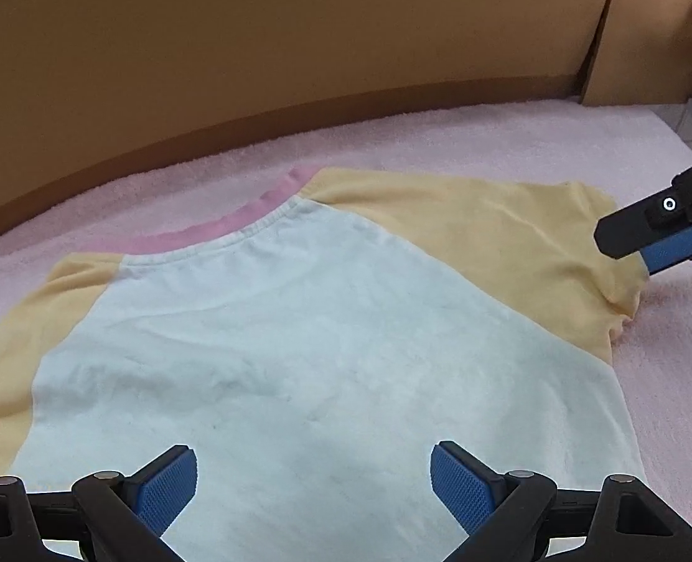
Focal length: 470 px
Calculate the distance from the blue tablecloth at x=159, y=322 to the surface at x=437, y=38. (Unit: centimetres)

I'd need a view that shows the blue tablecloth, and this one doesn't.

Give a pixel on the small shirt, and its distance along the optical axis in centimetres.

x=297, y=341, 23 centimeters

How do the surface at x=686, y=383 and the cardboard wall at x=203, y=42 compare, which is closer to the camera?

The surface at x=686, y=383 is the nearer one.

